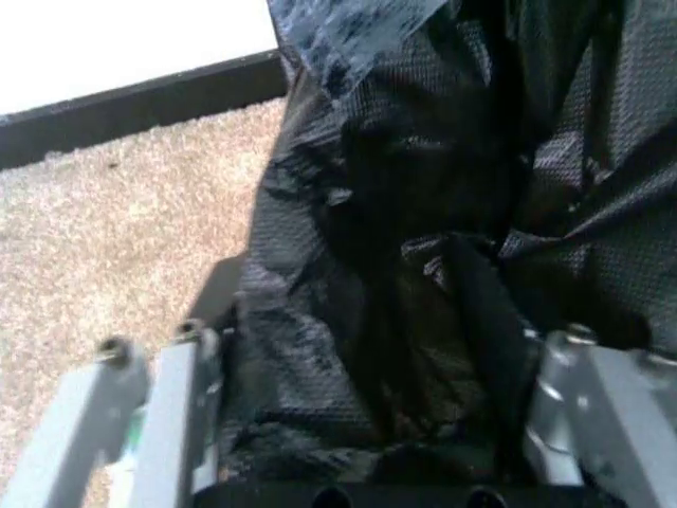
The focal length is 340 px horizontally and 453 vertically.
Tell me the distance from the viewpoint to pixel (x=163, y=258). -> 35.2 centimeters
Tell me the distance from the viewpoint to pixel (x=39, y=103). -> 36.4 centimeters
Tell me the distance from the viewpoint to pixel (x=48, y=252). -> 35.7 centimeters
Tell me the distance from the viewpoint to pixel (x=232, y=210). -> 37.2 centimeters
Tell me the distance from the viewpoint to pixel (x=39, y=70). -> 34.3 centimeters
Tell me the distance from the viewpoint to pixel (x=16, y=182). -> 38.4 centimeters
